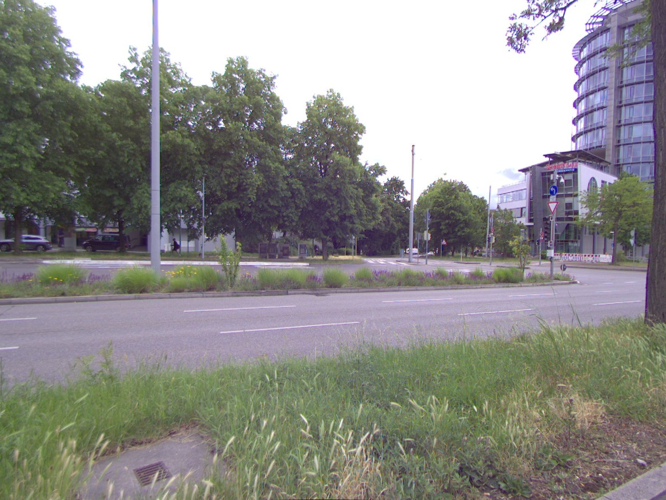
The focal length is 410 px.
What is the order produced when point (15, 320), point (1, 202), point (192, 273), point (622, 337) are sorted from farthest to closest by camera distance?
1. point (1, 202)
2. point (192, 273)
3. point (15, 320)
4. point (622, 337)

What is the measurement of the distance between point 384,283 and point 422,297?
3.69 metres

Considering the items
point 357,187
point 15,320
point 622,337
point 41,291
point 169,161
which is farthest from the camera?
point 357,187

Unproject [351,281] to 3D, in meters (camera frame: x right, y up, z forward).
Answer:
(0.76, -1.23, 16.60)

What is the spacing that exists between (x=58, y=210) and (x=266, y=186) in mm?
15274

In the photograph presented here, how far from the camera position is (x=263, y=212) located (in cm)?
3219

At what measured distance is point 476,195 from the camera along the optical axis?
68071 millimetres

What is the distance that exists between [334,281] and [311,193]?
18.8m

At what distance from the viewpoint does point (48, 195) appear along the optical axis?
81.0ft

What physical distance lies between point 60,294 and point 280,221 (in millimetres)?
26883

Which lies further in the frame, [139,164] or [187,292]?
[139,164]

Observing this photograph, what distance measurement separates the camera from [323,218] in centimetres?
3471

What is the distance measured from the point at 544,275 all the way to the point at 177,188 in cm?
2388

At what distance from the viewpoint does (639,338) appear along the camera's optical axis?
5266mm

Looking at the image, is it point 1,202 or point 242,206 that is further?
point 242,206

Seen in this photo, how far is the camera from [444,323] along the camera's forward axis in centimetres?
848

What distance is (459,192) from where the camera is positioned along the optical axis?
2522 inches

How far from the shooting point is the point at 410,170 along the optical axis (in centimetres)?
4218

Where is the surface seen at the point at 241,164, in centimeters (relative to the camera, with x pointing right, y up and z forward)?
(-710, 634, 3160)

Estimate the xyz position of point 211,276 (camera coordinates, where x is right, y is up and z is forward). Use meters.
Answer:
(-4.21, -0.90, 14.14)

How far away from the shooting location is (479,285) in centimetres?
1941

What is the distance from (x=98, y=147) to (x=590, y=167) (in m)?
70.5

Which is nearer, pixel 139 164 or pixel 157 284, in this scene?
pixel 157 284
